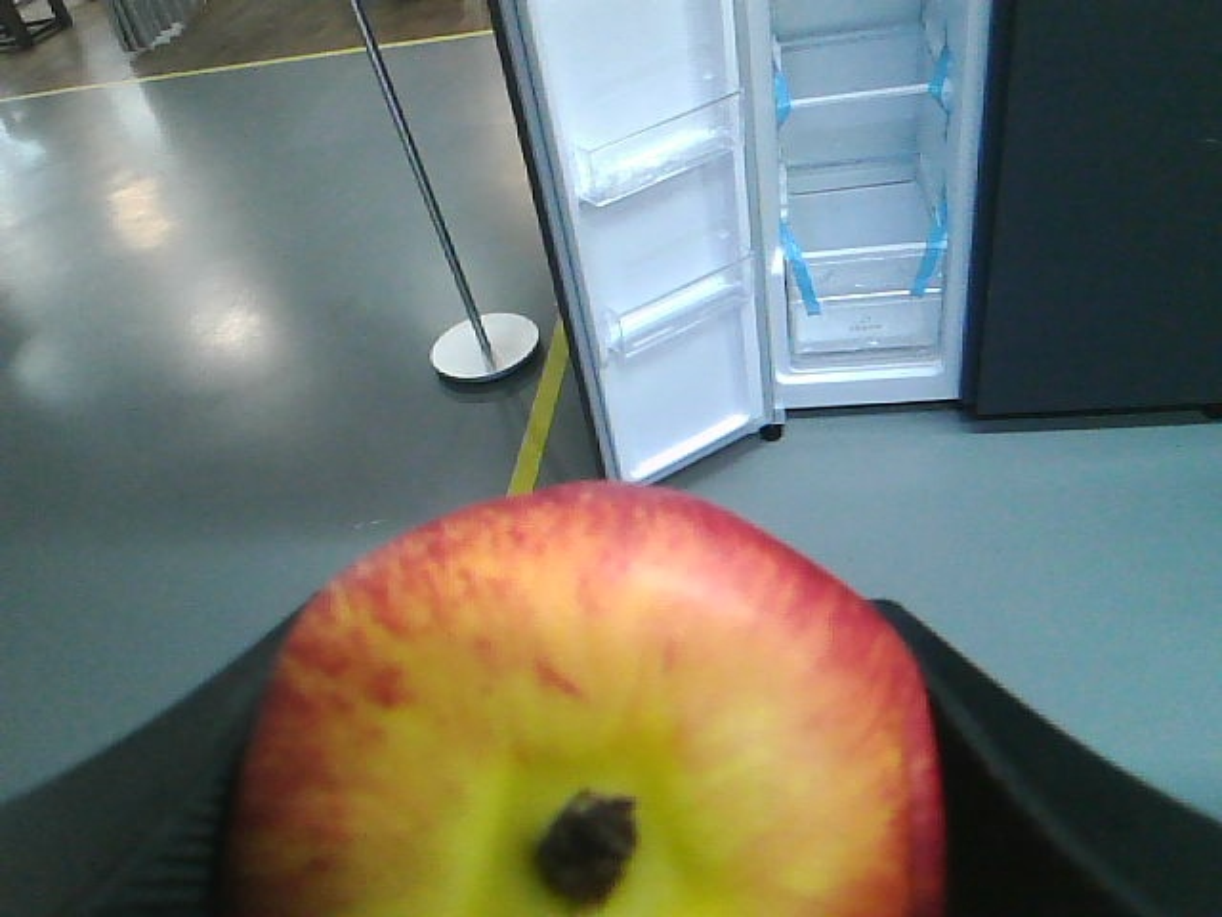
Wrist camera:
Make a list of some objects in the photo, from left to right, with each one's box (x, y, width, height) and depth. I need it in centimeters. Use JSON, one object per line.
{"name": "metal pole stand", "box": [349, 0, 191, 382], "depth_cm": 229.2}
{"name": "open white refrigerator", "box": [493, 0, 498, 481], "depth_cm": 155.7}
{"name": "black cabinet", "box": [964, 0, 258, 416], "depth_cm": 156.3}

